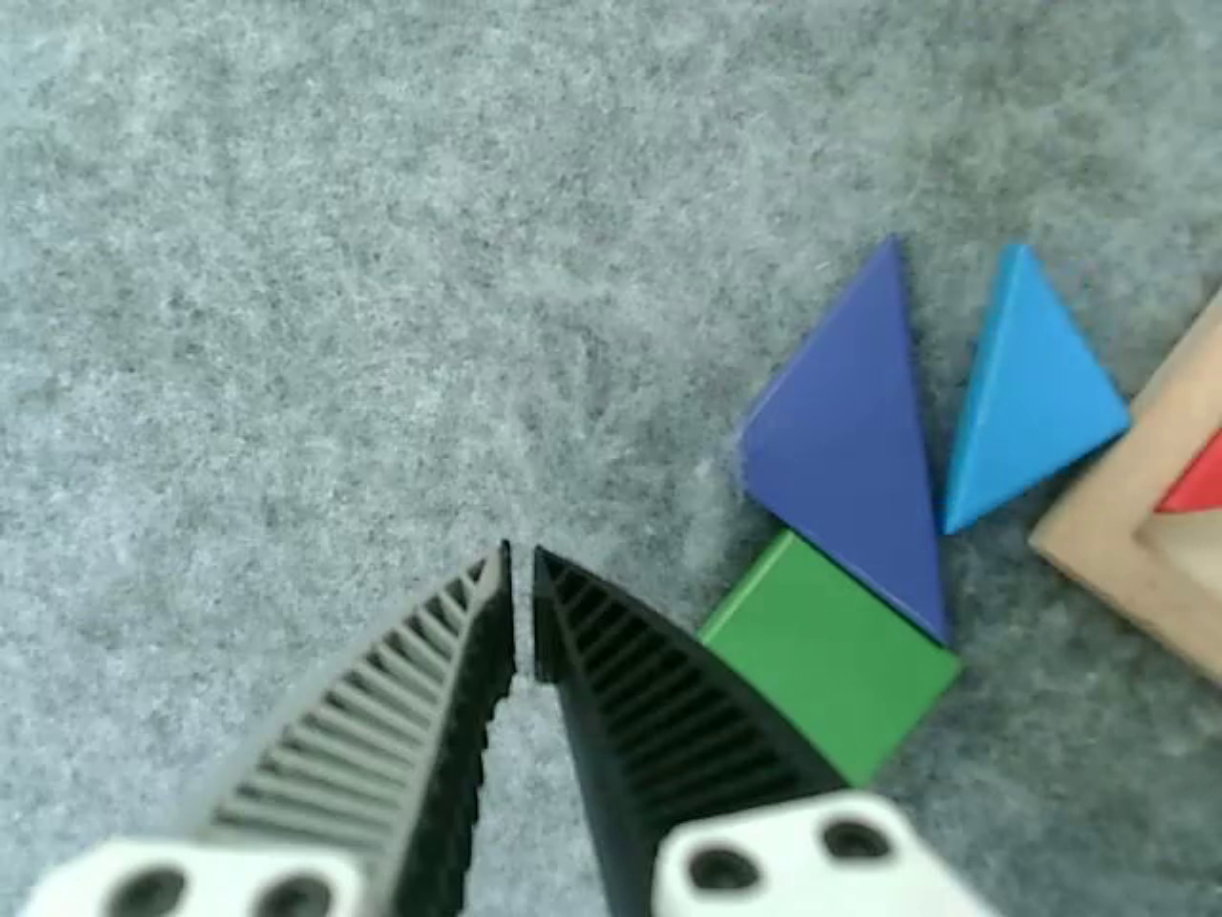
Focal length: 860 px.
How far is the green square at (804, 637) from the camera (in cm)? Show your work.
Real span ≈ 3.5 cm
Edge pixels: (739, 583), (912, 727)
Span in pixels = √((912 − 739)² + (727 − 583)²) = 225 px
Depth = focal length × real span / span in pixels = 860 × 3.5 / 225 = 13.4 cm
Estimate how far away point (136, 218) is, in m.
0.158
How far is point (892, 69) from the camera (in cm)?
14.7
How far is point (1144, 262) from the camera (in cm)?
14.3
